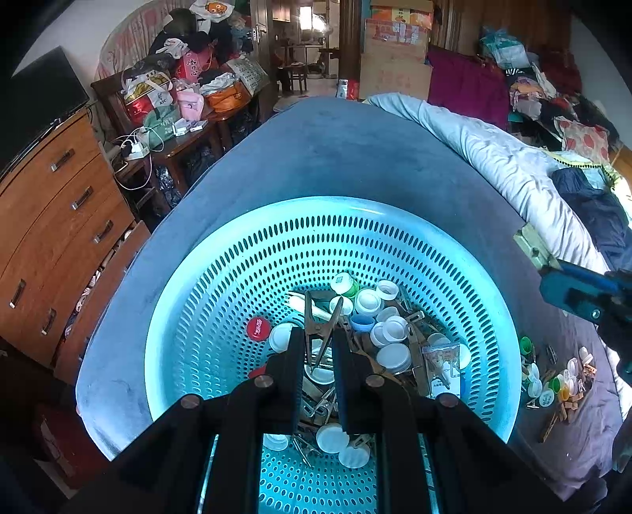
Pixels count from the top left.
(1) How far from the camera would you say the small printed packet at pixel (x=441, y=370) is? No need to be exact.
Solution: 0.21 m.
(2) Work out whether the bare blue-grey blanket at pixel (x=347, y=158) or the perforated turquoise basket at pixel (x=221, y=284) is the more distant one.
Solution: The bare blue-grey blanket.
(3) farther from camera: the point at (x=211, y=121) or the metal clip at pixel (x=309, y=322)?
Solution: The point at (x=211, y=121).
(4) What is the depth value of the point at (x=489, y=191)? No need to be exact.
Solution: 0.53 m.
(5) Which is farther from the spot the photo was taken from, the rumpled pale quilt at pixel (x=493, y=158) or the point at (x=219, y=411)?
Solution: The rumpled pale quilt at pixel (x=493, y=158).
(6) i need the depth for the point at (x=248, y=272)
No need to be exact.
Solution: 0.28 m.
